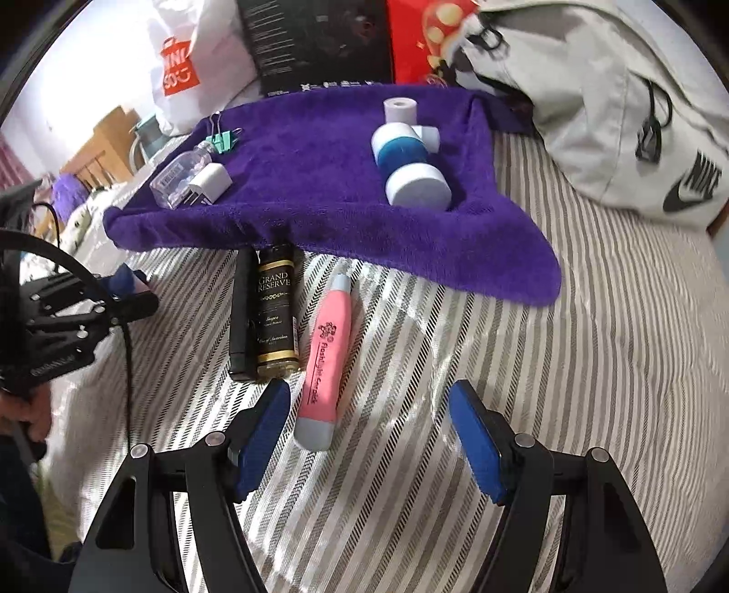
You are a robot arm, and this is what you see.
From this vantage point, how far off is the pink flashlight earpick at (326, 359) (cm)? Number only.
12.3
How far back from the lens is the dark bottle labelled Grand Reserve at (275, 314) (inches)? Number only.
5.5
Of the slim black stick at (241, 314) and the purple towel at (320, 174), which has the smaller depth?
slim black stick
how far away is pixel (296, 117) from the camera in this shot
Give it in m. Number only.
0.257
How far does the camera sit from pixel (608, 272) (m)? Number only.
0.137
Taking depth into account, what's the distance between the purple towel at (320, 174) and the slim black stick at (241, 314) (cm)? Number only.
13.0
